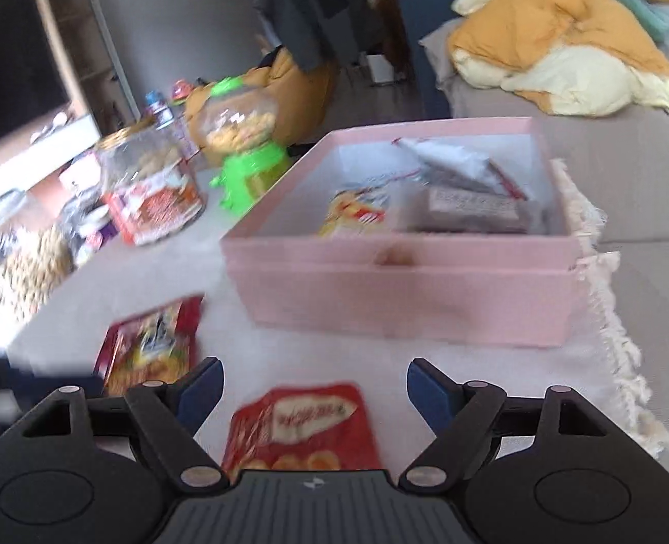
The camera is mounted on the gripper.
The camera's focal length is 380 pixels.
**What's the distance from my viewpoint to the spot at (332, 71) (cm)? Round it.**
~155 cm

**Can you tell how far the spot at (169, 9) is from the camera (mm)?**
~2758 mm

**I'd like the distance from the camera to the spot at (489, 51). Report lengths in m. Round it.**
~0.83 m

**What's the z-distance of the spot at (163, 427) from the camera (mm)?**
~66 mm

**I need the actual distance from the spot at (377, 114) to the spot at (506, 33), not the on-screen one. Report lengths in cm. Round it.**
~192 cm

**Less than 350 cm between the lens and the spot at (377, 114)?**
Yes

